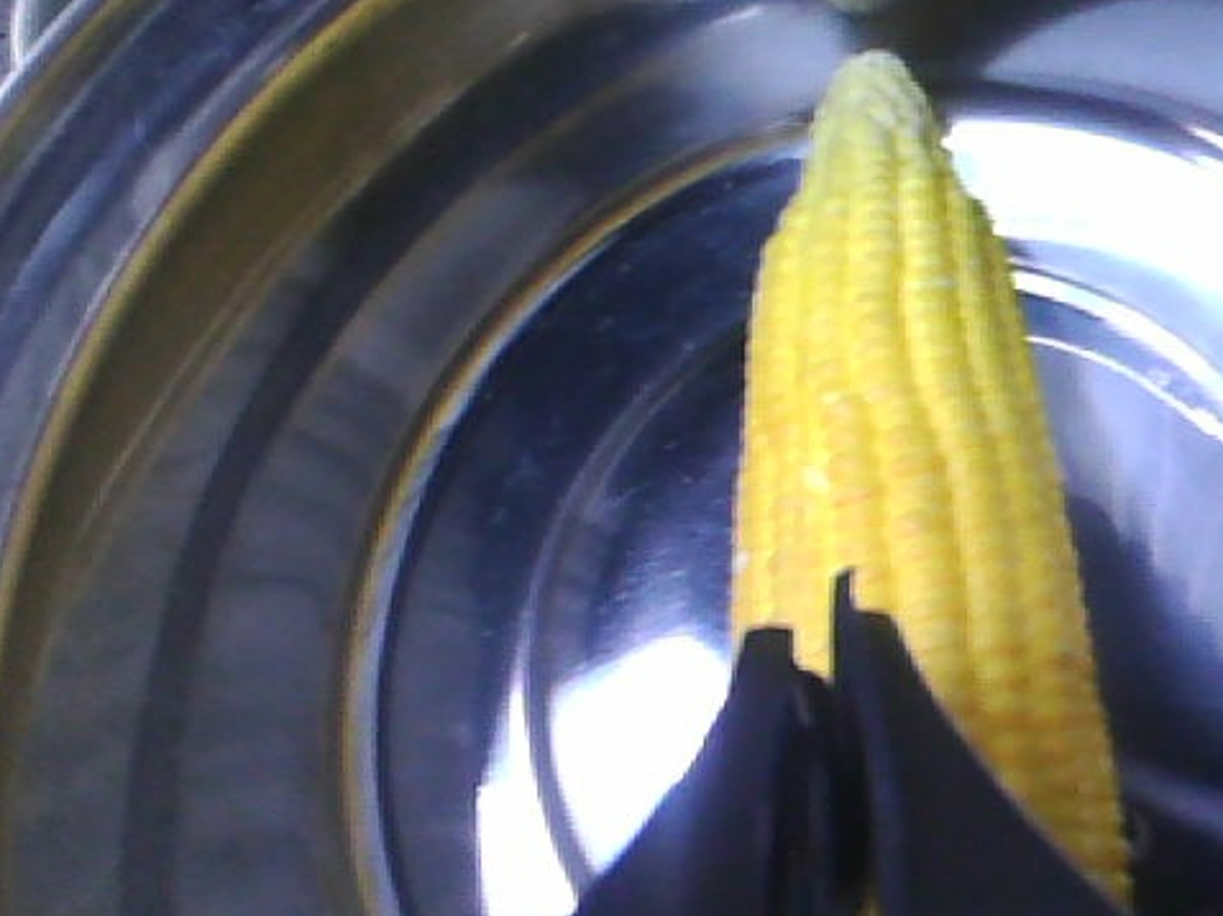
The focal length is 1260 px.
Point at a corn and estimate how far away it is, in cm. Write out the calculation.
Position in the image: (896, 461)
Edge pixels: (736, 524), (1055, 466)
Size in the image = sqrt((1055 - 736)**2 + (524 - 466)**2) = 324 px
Physical size ~ 4.1 cm
Depth = focal length * physical size / size in the image = 1260 * 4.1 / 324 = 15.9 cm
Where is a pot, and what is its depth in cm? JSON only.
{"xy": [395, 167], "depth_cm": 19.3}
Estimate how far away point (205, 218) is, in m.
0.174
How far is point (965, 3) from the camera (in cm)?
20.2
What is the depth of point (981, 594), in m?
0.141
